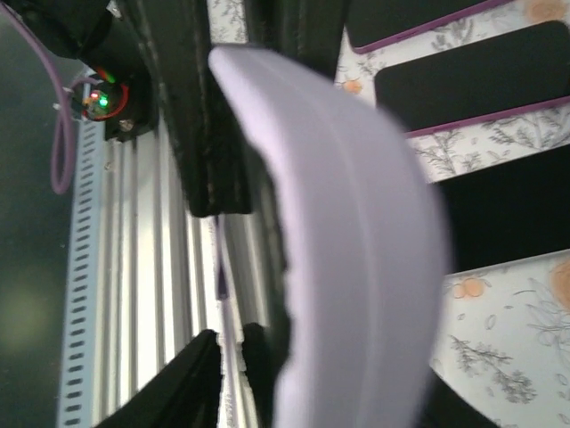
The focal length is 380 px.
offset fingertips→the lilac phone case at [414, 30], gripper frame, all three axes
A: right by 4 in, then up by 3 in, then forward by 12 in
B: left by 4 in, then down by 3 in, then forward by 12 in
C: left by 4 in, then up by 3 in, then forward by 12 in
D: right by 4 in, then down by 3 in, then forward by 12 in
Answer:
A
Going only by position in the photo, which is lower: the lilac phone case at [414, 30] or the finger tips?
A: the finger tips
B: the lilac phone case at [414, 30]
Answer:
A
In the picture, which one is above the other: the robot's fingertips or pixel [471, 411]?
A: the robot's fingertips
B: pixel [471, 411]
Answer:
A
